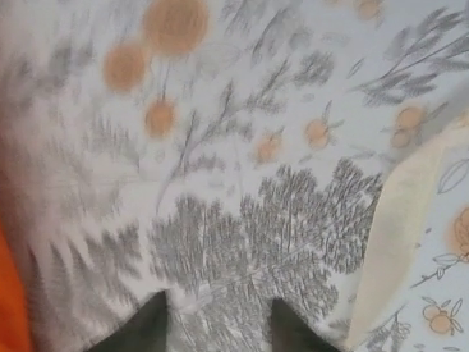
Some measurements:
<question>Would the cream ribbon located at (407, 195) sit on the left once the photo is rotated through 180 degrees?</question>
<answer>yes</answer>
<question>From the camera's view, which way would the cream ribbon located at (407, 195) have to be slid to move it away from the gripper, left or right?</question>
<answer>right</answer>
